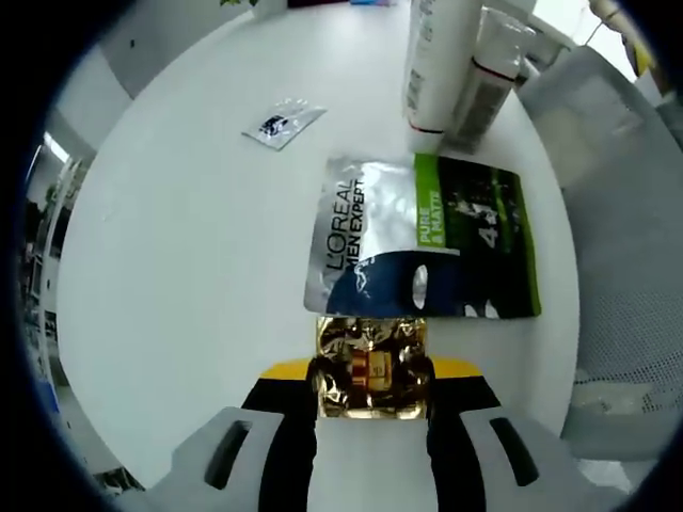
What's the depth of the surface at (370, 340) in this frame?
12.3 cm.
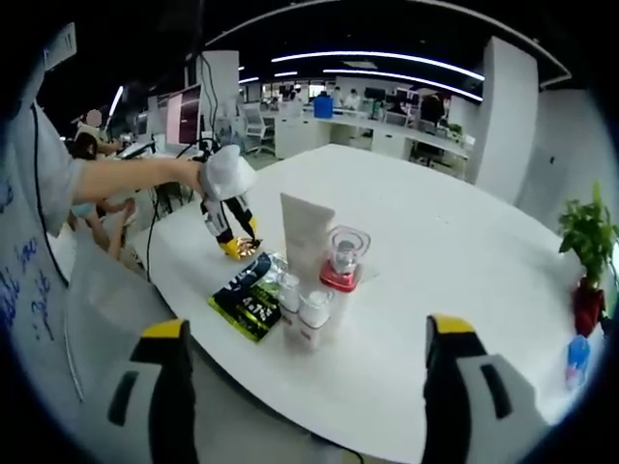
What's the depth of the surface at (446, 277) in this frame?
33.6 cm.
